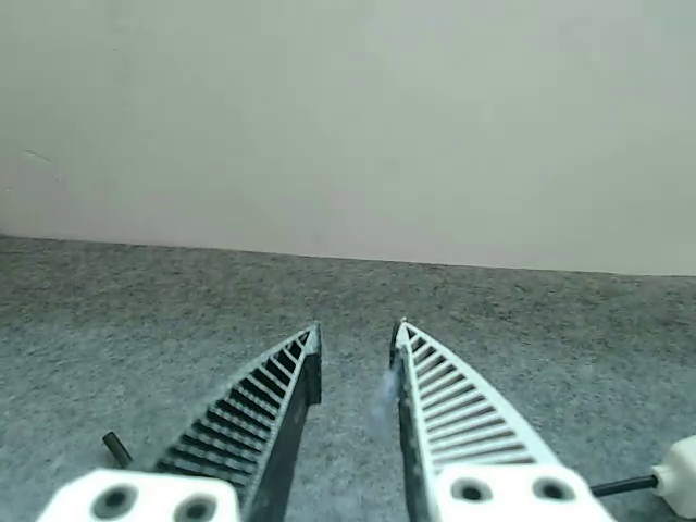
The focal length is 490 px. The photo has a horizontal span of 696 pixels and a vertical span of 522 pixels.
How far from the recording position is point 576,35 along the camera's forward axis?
29.8cm

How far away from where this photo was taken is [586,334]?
0.30m

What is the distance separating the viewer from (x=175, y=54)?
337mm

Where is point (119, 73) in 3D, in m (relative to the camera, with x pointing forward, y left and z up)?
(0.348, 0.162, 0.133)

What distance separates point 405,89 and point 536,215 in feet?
0.43

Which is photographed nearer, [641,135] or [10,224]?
[641,135]

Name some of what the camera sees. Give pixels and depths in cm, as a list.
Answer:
- pale wall [348, 121]: 34.2 cm

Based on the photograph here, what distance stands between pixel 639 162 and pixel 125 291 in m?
0.36

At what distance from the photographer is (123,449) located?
0.22m

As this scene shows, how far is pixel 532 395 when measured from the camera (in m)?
0.26

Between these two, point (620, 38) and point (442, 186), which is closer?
point (620, 38)

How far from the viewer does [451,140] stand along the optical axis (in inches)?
13.34

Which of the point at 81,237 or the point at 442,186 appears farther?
the point at 81,237

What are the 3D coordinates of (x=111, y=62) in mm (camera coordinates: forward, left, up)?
(345, 166, 139)

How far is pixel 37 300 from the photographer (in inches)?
13.48

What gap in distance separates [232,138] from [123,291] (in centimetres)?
13.5

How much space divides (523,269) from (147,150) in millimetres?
298

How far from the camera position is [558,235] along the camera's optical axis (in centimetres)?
35.9
